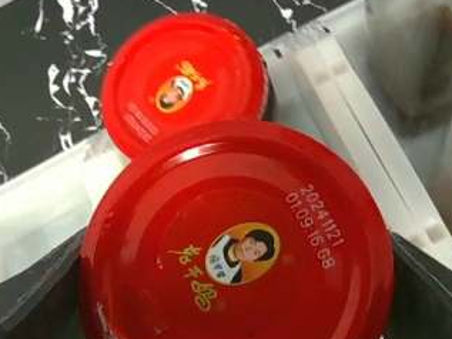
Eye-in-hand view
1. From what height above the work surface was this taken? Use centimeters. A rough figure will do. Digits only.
32
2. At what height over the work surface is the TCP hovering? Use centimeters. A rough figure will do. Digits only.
18
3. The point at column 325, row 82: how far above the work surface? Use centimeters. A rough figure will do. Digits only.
8
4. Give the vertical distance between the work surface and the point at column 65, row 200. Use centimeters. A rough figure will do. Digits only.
2
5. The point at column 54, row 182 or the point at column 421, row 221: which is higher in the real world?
point at column 421, row 221
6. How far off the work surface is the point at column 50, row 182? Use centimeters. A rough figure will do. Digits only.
4
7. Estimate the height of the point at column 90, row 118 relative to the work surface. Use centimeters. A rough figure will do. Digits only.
0
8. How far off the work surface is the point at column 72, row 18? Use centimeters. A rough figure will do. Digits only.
0
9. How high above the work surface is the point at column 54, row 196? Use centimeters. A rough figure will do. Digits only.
3
